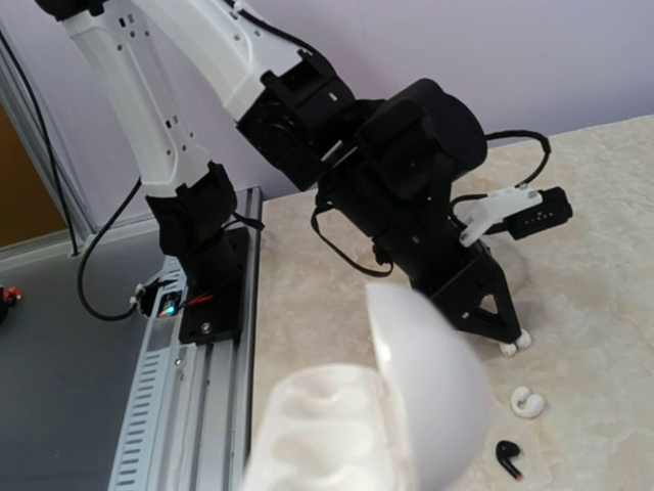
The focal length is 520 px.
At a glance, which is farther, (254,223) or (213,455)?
(254,223)

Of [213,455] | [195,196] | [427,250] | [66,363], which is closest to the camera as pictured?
[427,250]

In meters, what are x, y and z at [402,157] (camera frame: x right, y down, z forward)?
(0.054, -0.060, 0.346)

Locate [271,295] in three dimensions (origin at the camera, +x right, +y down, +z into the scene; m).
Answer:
(-0.057, 0.056, 0.586)

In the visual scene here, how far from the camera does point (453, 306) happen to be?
15.85 inches

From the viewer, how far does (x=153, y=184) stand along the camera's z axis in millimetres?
508

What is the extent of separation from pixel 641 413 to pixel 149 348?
48.5 centimetres

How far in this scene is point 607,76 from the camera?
2.392 feet

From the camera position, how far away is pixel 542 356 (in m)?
0.431

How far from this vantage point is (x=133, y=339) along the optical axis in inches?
22.77

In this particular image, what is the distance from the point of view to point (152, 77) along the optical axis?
46.5 cm

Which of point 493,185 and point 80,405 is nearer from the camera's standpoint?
point 80,405

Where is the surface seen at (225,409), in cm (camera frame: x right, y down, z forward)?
(-8.9, 15.2, 46.7)

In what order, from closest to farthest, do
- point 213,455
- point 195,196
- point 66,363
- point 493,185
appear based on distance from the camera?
point 213,455 < point 195,196 < point 66,363 < point 493,185

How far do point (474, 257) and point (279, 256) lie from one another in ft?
1.003

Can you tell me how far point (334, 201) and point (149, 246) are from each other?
427 mm

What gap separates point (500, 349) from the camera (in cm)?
44.7

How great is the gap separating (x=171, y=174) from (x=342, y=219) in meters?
0.249

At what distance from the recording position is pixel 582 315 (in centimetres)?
45.4

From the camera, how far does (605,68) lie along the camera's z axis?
2.363ft

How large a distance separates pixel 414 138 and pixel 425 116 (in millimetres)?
17

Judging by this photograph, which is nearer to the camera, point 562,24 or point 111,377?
point 111,377

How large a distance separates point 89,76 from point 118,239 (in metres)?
0.248
